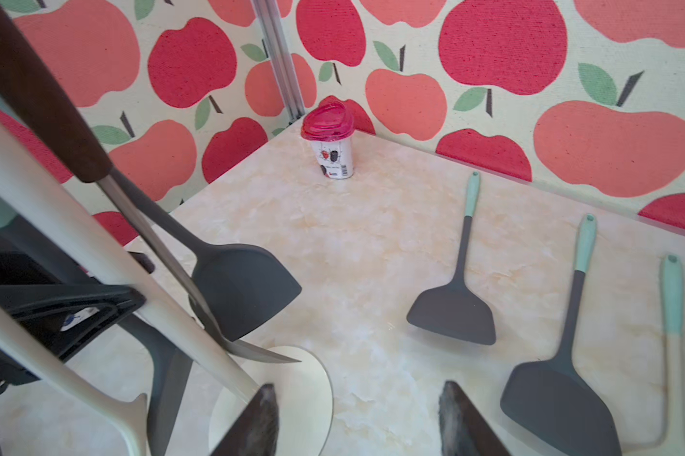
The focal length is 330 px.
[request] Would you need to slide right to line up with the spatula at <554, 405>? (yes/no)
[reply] yes
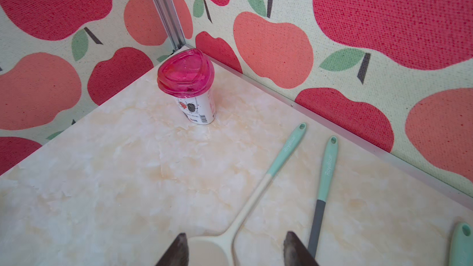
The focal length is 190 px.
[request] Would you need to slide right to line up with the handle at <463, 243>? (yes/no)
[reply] yes
